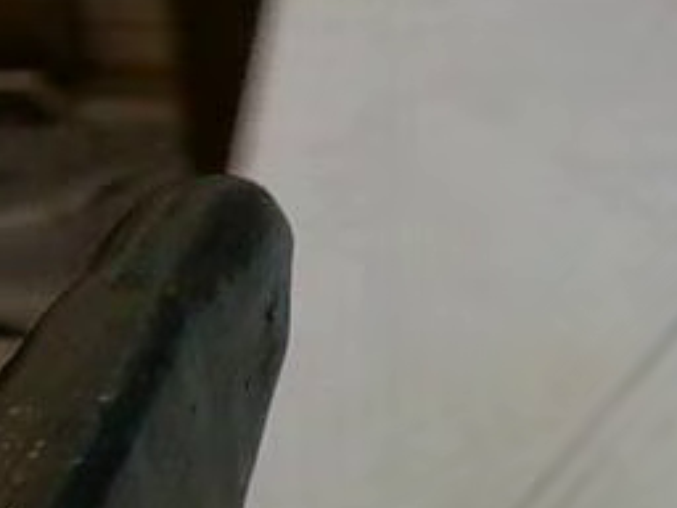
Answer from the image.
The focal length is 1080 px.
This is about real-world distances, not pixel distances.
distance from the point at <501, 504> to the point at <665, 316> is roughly 0.053 m
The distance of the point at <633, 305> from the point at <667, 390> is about 0.022 m.
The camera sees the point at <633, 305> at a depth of 0.194 m.
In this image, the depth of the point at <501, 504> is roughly 0.161 m.
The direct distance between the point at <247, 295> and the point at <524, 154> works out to 0.153 m.
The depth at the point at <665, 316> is 0.192 m.
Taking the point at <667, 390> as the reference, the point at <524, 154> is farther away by 0.056 m.
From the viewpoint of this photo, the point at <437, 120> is 0.245 m away.
